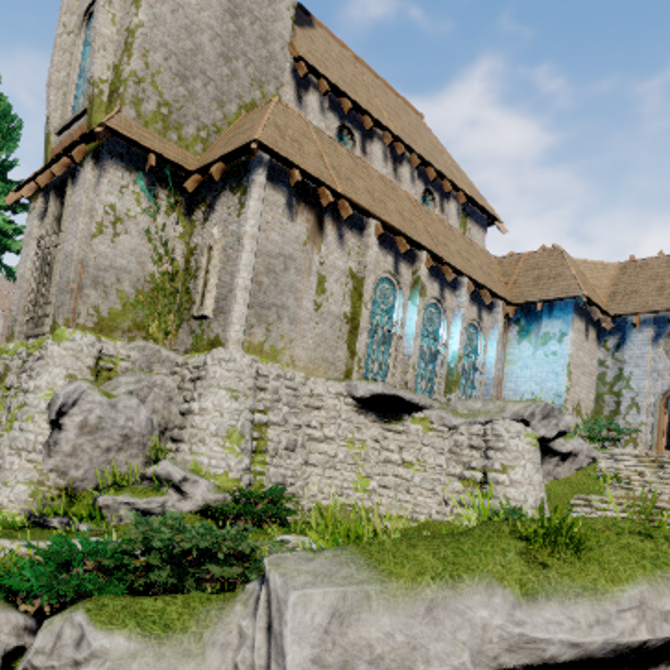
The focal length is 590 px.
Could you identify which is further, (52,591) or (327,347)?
(327,347)

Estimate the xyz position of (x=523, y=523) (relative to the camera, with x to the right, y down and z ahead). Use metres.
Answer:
(2.19, 2.24, 6.95)

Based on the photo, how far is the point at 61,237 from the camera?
59.7 ft

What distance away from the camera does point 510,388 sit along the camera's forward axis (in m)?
26.8

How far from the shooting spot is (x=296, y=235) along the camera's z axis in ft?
60.5

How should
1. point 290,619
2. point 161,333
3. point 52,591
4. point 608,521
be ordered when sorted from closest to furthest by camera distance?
point 290,619
point 52,591
point 608,521
point 161,333

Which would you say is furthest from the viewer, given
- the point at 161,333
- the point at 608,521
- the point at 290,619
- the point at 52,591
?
the point at 161,333

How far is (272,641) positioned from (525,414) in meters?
13.1

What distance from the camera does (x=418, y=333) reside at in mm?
22144

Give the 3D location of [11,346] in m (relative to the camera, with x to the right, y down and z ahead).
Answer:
(-10.45, 0.36, 18.25)

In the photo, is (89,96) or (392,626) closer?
(392,626)

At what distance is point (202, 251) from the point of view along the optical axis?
1826 centimetres

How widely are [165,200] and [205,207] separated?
1257 millimetres

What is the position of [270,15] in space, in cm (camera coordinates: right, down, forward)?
(-244, -1098, 2271)

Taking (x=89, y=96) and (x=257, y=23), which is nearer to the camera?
(x=89, y=96)

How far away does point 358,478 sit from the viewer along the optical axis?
17315mm

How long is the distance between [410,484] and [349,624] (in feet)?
39.7

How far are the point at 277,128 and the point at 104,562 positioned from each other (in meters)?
14.9

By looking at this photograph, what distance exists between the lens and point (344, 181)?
66.8 ft

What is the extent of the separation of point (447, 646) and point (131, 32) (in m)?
19.0

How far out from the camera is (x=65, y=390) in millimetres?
13444

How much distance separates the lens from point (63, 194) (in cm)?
1968

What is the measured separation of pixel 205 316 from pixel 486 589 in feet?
41.9
